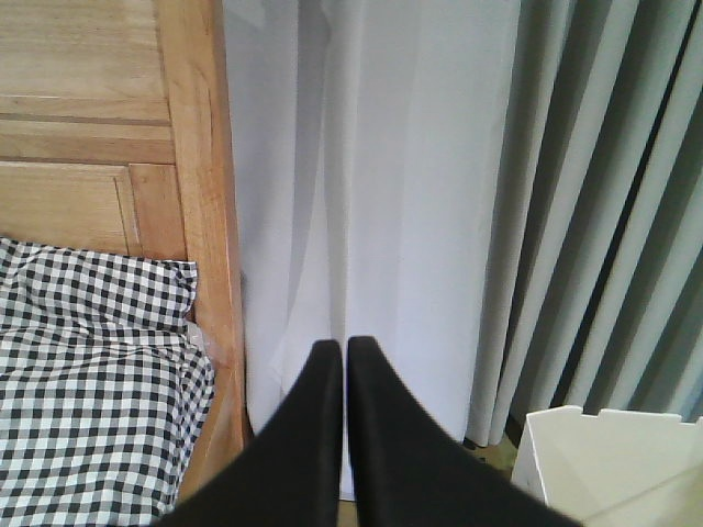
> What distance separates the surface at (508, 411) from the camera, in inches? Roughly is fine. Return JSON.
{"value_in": 47}
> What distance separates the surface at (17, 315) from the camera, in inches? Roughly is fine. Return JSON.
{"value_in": 27}
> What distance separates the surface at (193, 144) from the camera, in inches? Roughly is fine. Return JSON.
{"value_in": 28}
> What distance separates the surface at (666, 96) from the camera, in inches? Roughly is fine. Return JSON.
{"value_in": 33}
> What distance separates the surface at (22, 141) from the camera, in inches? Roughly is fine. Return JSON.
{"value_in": 28}
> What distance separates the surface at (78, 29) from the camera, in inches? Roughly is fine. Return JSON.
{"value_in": 25}
